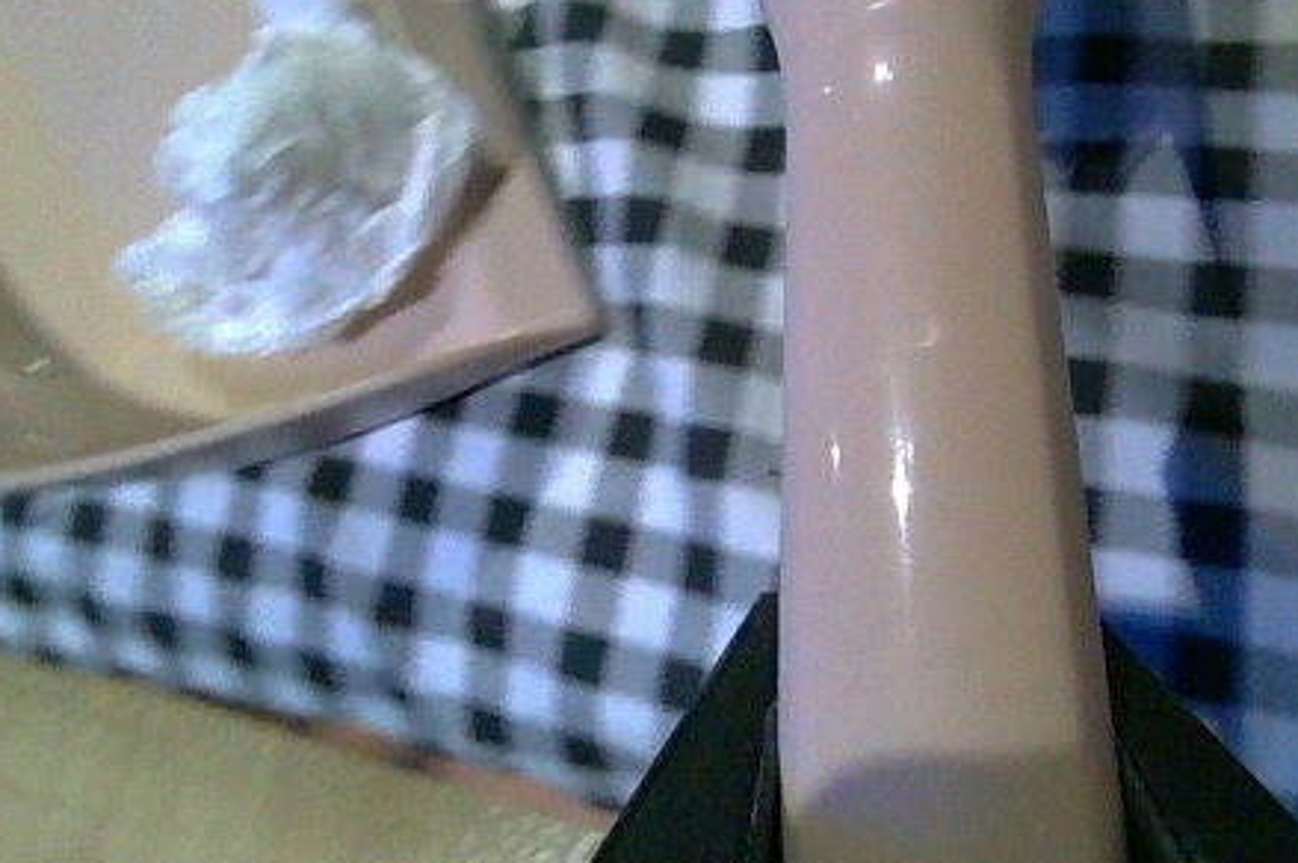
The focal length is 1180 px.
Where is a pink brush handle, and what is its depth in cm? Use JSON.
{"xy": [909, 246], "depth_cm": 9.1}
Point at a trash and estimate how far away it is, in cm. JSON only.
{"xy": [303, 187], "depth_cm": 21.8}
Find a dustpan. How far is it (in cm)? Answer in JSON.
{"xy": [51, 10], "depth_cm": 25.8}
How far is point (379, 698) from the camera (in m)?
0.206
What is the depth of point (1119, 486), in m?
0.184
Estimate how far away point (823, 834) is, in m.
0.075
